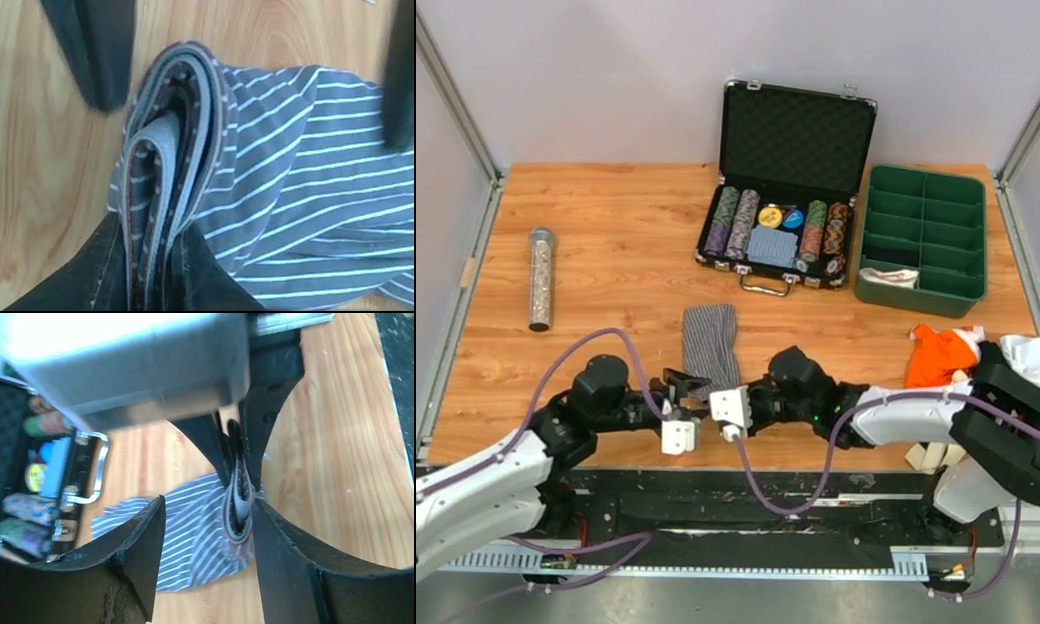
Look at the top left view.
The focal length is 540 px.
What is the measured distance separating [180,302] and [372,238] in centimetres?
15.9

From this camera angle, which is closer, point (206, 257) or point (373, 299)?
point (206, 257)

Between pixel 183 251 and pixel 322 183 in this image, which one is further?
pixel 322 183

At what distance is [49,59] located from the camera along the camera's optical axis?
0.580 feet

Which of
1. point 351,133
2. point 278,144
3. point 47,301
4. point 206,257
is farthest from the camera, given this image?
point 351,133

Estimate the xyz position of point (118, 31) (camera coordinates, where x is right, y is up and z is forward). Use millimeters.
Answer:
(-14, 20, 87)

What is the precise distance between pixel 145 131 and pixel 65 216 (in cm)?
7.2

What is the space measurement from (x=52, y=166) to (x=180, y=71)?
7.2 centimetres

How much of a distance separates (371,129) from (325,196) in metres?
0.04

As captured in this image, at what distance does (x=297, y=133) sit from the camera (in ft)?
0.69

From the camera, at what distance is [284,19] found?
23.3 cm

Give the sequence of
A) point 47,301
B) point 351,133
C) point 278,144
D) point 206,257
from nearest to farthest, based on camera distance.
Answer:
point 47,301 < point 206,257 < point 278,144 < point 351,133

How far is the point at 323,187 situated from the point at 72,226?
101 millimetres

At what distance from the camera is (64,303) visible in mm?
86

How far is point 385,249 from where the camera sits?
23.4cm

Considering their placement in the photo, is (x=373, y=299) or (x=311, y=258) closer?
(x=311, y=258)

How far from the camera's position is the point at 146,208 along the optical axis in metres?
0.11

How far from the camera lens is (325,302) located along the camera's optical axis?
21.6 centimetres

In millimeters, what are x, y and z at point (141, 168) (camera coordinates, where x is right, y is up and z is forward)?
(-14, -3, 115)

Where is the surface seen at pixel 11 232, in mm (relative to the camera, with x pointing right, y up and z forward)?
(-61, -24, 165)

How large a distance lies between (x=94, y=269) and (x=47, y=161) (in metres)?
0.08

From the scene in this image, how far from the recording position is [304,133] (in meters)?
0.21

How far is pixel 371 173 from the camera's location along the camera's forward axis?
0.772 feet
